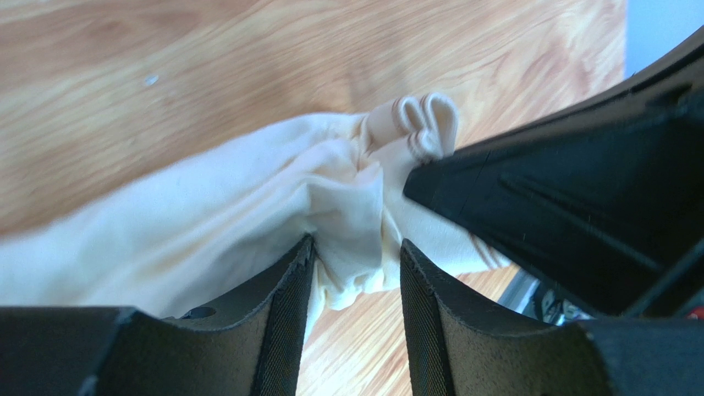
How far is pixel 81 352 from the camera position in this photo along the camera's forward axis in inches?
1.23

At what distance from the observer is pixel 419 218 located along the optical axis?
0.14 metres

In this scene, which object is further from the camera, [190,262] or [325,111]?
[325,111]

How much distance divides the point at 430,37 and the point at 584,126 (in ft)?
0.38

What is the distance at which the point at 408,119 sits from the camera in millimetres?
139

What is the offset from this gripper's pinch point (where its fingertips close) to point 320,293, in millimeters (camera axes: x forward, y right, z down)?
(6, -15, 21)

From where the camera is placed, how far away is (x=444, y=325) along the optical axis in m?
0.07

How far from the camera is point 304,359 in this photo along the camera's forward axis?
166mm

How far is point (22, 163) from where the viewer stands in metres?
0.09

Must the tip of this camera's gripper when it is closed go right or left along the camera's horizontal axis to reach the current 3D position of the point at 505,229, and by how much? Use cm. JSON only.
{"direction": "right", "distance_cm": 5.2}

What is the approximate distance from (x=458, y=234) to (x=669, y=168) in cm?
6.9

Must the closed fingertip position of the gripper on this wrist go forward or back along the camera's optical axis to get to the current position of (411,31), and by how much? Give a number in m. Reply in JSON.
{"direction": "forward", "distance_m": 0.032}

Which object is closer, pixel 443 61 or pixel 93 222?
pixel 93 222

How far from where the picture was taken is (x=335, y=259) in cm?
14.1

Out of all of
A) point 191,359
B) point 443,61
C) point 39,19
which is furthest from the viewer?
point 443,61

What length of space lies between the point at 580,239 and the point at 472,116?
13.8 cm

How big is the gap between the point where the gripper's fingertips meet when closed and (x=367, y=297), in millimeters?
52

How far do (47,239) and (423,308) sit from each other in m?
0.10

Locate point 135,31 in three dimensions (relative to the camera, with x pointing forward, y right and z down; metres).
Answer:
(0.102, -0.064, -0.049)

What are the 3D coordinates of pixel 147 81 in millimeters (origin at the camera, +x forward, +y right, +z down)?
(106, -63, -36)

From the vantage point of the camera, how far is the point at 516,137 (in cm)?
11.7

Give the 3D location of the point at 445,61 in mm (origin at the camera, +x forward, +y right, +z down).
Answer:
(205, 51, -81)

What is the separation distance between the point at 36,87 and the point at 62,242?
0.133 ft

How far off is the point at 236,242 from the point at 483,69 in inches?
7.73

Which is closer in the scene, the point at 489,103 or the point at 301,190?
the point at 301,190

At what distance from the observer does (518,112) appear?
10.97 inches

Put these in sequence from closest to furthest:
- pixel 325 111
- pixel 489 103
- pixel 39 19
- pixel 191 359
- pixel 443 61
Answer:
pixel 191 359 < pixel 39 19 < pixel 325 111 < pixel 443 61 < pixel 489 103
